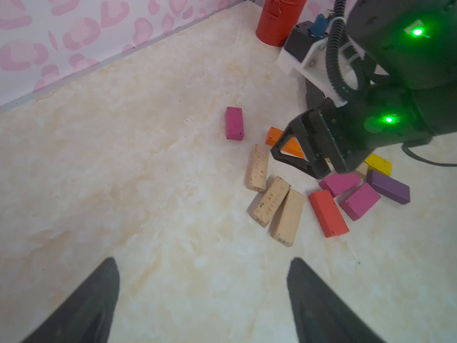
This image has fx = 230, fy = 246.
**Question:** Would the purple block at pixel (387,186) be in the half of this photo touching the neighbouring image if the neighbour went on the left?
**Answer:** no

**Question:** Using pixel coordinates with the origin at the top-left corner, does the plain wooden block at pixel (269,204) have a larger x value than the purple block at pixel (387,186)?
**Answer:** no

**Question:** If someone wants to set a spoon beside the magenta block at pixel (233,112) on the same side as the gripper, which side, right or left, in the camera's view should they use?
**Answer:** left

